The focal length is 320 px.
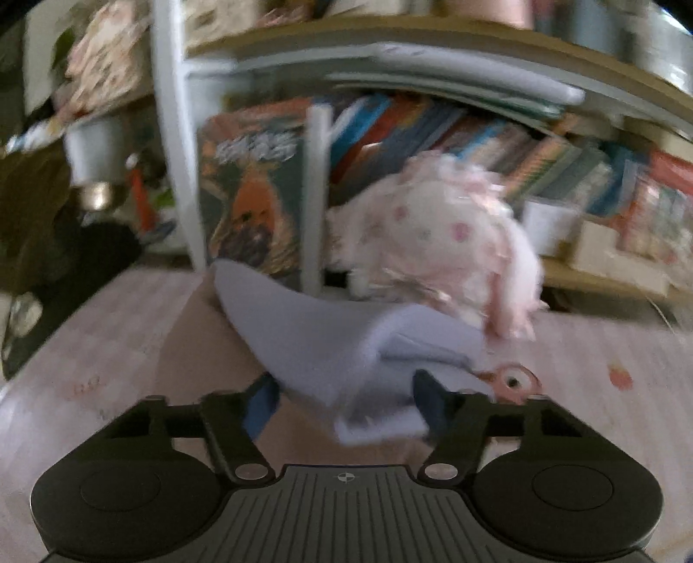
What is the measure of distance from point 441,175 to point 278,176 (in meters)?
0.168

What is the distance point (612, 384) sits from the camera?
0.250 meters

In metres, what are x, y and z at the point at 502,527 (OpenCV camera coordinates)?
(0.026, 0.039, 0.040)

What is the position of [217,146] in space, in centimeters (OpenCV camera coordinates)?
(-16.1, -18.9, 34.6)

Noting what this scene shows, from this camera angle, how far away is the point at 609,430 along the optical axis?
0.684 ft

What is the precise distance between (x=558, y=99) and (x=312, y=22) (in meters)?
0.266

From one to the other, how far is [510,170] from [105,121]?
84.7 centimetres

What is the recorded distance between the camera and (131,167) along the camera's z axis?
40.3 cm

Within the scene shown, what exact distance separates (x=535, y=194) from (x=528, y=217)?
3.6cm

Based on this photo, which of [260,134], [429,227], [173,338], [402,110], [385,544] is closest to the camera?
[385,544]

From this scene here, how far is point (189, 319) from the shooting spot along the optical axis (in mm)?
213

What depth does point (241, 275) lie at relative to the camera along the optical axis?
0.225 m

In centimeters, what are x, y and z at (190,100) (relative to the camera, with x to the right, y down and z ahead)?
(-20.8, -26.3, 33.2)

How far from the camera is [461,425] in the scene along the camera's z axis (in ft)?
0.254

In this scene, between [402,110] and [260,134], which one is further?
[402,110]

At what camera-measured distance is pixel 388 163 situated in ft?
1.260

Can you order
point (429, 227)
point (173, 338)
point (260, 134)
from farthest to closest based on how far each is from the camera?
point (260, 134), point (429, 227), point (173, 338)

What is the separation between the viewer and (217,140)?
1.128 feet

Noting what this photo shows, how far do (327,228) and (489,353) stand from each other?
0.752 ft

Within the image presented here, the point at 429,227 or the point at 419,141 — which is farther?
the point at 419,141

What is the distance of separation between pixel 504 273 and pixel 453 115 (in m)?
0.211

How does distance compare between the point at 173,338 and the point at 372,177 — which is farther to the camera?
the point at 372,177

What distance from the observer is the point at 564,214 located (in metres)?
0.348
